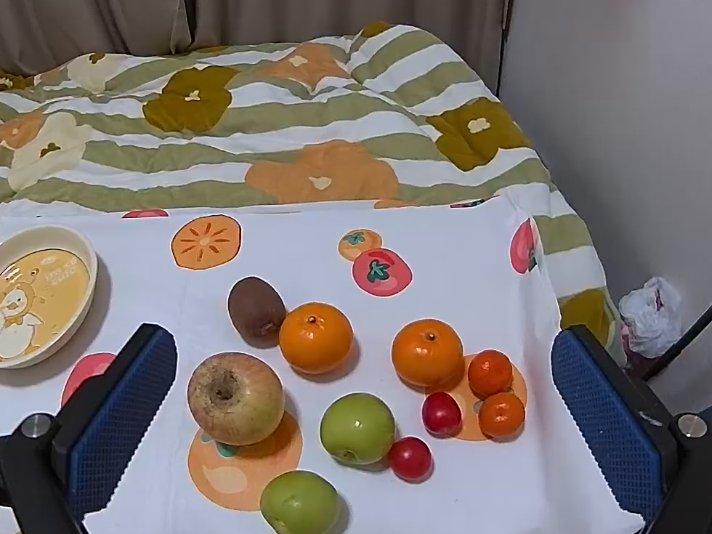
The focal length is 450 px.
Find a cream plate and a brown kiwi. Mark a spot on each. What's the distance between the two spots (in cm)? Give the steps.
Cream plate: at (27, 296), depth: about 38.4 cm
Brown kiwi: at (256, 310), depth: about 36.4 cm
Gap in the image plane: about 28.0 cm
Depth gap = 38.4 - 36.4 = 2.0 cm
Distance = sqrt(gap in the image plane^2 + depth gap^2) = sqrt(28.0^2 + 2.0^2) = 28.1 cm
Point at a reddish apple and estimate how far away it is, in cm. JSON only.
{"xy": [235, 397], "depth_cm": 27.8}
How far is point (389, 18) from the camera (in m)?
1.377
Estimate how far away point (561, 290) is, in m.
0.615
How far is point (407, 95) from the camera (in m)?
1.089
